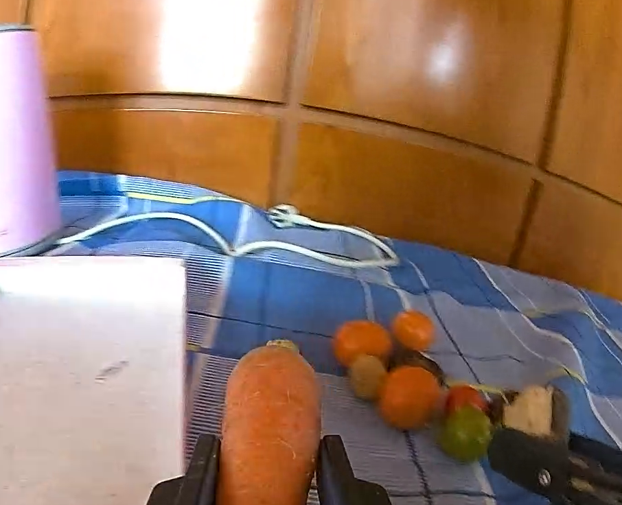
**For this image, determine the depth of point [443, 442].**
approx. 223 millimetres

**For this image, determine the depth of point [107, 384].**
approx. 217 millimetres

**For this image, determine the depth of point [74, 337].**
approx. 253 millimetres

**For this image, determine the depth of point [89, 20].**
approx. 461 millimetres

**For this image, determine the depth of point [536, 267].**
approx. 657 millimetres

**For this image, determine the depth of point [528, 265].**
approx. 654 millimetres

